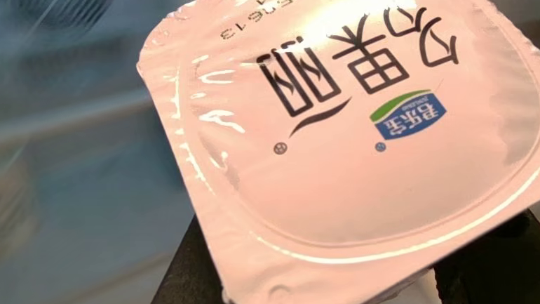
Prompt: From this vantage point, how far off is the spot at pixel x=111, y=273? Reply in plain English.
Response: Relative to the camera, the spot at pixel x=111, y=273 sits at a depth of 388 millimetres.

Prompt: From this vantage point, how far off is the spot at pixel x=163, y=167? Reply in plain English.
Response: Relative to the camera, the spot at pixel x=163, y=167 sits at a depth of 478 millimetres.

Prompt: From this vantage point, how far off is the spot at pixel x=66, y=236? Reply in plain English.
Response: Relative to the camera, the spot at pixel x=66, y=236 sits at a depth of 414 millimetres.

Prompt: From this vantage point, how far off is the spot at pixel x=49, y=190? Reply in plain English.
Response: Relative to the camera, the spot at pixel x=49, y=190 sits at a depth of 450 millimetres.

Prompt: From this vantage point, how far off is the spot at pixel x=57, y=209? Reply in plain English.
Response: Relative to the camera, the spot at pixel x=57, y=209 sits at a depth of 435 millimetres.

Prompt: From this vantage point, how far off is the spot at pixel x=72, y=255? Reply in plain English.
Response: Relative to the camera, the spot at pixel x=72, y=255 sits at a depth of 401 millimetres.

